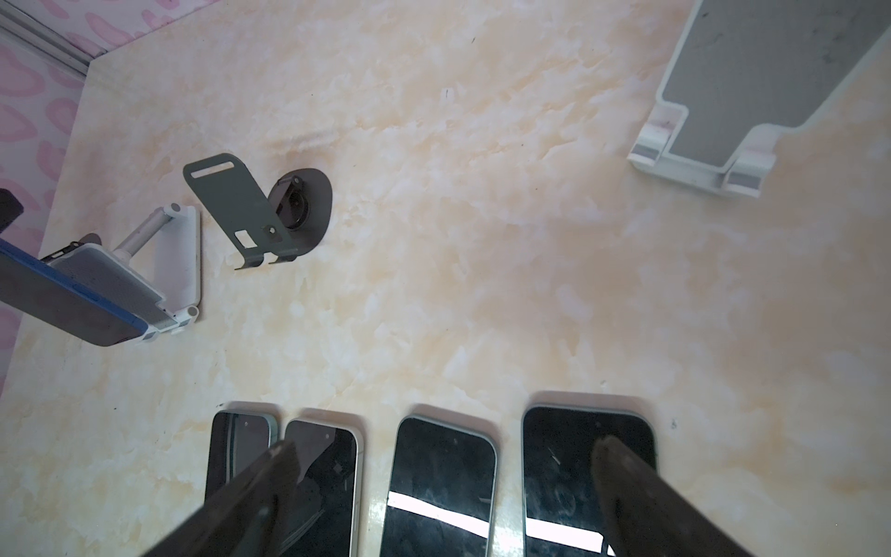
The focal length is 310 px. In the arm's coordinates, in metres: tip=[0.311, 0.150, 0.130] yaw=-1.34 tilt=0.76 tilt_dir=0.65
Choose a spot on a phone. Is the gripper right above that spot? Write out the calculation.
Phone: pixel (437, 519)
Where the gripper would land: (506, 401)
Offset right in the picture ~ -0.045 m
Offset up in the picture ~ -0.068 m
Picture right, in the arm's axes = (cos(yaw), sin(yaw)) = (cos(-1.34), sin(-1.34)) = (0.229, -0.973)
Picture up, in the arm's axes = (-sin(yaw), cos(yaw)) = (0.973, 0.229)
Move = offset right * picture right + offset up * picture up = -0.045 * (0.229, -0.973) + (-0.068) * (0.973, 0.229) = (-0.076, 0.028) m
Target = tip + move = (0.311, 0.150) + (-0.076, 0.028) = (0.235, 0.178) m
Length of the move = sqrt((-0.076)**2 + 0.028**2) = 0.081 m
Lined up (within 0.02 m)? 0.081 >= 0.02, so no
